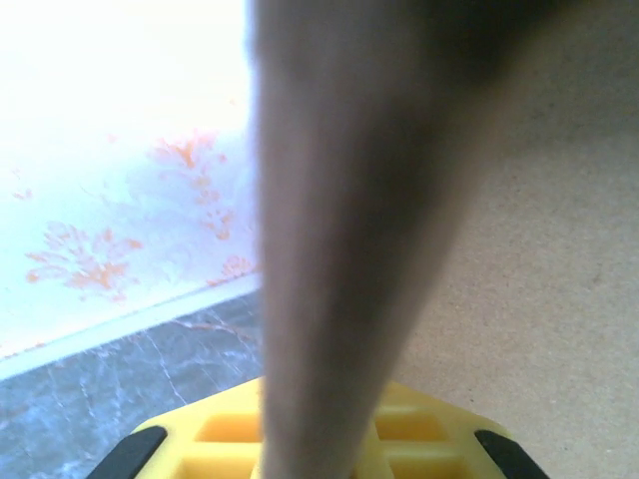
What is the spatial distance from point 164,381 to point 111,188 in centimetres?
9.8

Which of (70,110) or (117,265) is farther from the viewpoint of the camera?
(117,265)

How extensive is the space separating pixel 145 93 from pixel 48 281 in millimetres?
119

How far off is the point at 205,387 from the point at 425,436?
14.6 cm

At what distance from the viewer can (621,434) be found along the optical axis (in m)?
0.156

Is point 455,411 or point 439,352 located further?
point 439,352

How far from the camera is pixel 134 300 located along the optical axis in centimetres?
23.6

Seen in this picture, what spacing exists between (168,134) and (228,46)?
46 millimetres

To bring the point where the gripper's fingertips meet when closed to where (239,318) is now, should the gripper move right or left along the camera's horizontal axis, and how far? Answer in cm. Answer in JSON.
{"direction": "left", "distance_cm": 4.2}

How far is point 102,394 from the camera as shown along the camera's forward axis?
7.64 inches

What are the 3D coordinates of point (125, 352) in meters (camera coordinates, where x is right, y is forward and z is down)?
(-0.101, 0.208, 0.060)

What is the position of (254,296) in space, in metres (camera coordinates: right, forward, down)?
(-0.034, 0.223, 0.032)

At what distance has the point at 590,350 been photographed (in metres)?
0.127

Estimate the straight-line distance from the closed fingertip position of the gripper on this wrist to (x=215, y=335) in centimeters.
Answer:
12.9

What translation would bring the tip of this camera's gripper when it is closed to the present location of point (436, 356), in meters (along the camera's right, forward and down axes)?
(0.041, 0.041, 0.005)

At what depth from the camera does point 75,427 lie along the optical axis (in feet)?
0.607

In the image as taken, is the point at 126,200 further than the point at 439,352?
Yes

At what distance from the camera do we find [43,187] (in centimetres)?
17.1

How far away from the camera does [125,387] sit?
19.5cm

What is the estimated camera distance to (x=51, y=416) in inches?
7.47

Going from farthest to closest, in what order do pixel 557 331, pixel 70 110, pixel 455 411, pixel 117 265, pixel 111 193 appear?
pixel 117 265
pixel 111 193
pixel 70 110
pixel 557 331
pixel 455 411

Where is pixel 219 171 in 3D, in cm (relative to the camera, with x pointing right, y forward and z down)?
(-4.8, 19.6, -3.5)

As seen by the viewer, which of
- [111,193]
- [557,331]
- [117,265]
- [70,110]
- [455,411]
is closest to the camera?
[455,411]

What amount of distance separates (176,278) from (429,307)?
0.156 metres

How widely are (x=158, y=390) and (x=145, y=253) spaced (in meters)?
0.072

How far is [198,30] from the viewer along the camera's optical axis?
0.490ft

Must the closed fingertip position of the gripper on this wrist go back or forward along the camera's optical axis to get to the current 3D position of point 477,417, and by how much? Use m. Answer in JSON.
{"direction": "back", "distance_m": 0.026}
